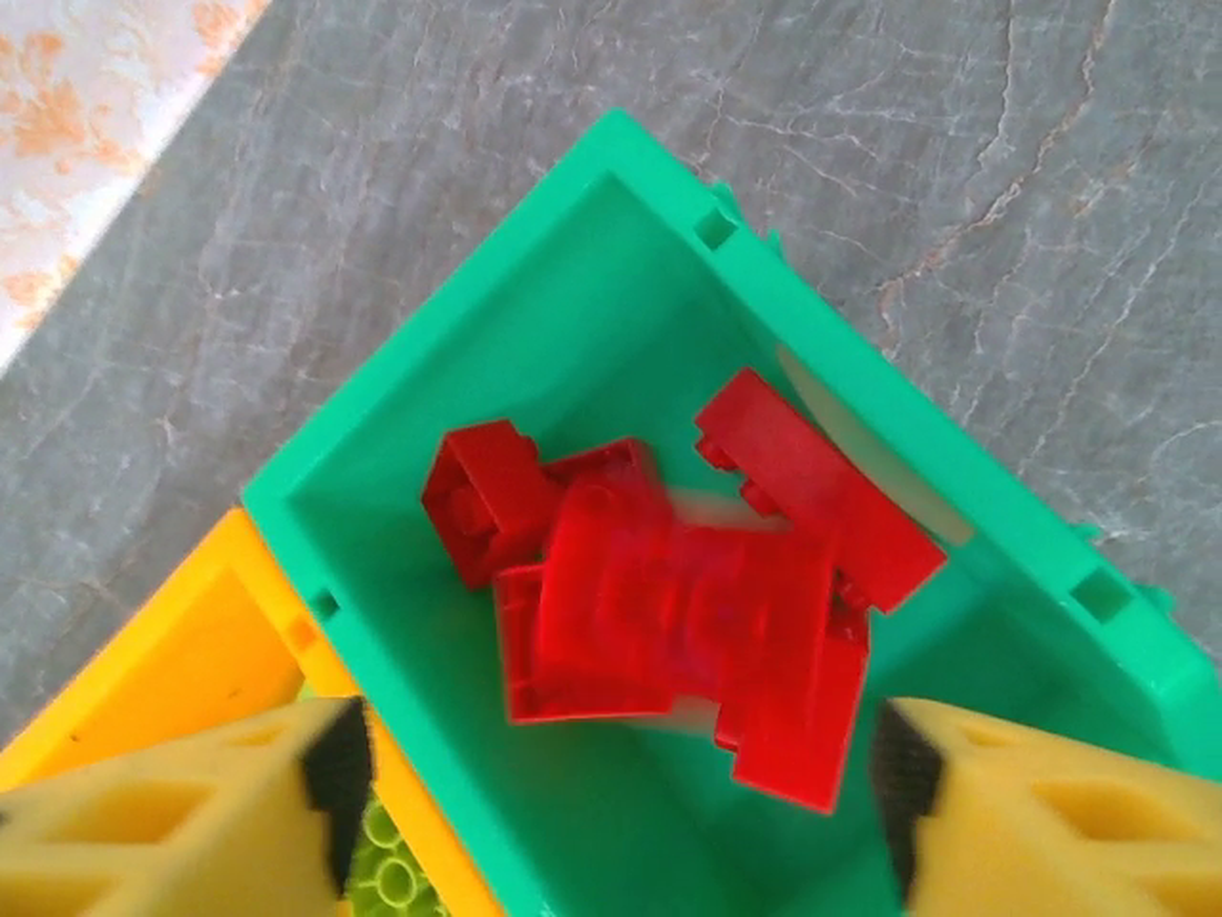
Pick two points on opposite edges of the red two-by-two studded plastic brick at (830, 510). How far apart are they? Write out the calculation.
Real span ≈ 6.2 cm
Opposite edges: (716, 396), (910, 591)
Apparent span = √((910 - 716)² + (591 - 396)²) = 275 px
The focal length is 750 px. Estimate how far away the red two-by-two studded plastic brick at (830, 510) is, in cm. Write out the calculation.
Depth = focal length × real span / apparent span = 750 × 6.2 / 275 = 16.9 cm
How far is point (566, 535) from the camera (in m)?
0.158
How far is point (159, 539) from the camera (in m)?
0.280
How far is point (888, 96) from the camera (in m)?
0.208
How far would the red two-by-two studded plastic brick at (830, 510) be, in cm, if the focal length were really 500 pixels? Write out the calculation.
Depth = focal length × real span / apparent span = 500 × 6.2 / 275 = 11.3 cm
